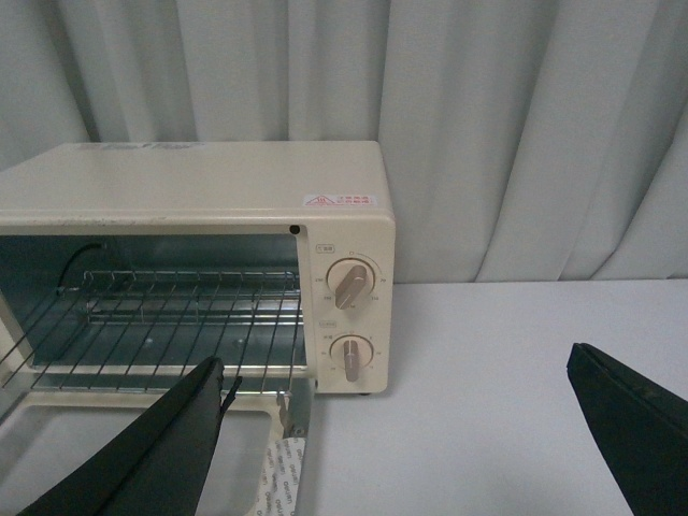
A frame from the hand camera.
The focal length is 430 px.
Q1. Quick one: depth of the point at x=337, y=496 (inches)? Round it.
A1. Looks like 13 in.

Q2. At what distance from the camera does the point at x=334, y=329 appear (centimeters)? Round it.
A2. It's roughly 35 cm from the lens.

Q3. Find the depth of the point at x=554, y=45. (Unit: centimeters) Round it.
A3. Approximately 40 cm.

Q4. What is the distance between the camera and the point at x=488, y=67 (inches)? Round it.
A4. Depth: 17 in.

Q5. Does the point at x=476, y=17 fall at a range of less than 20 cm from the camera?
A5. no

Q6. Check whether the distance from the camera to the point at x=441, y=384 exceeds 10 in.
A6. yes

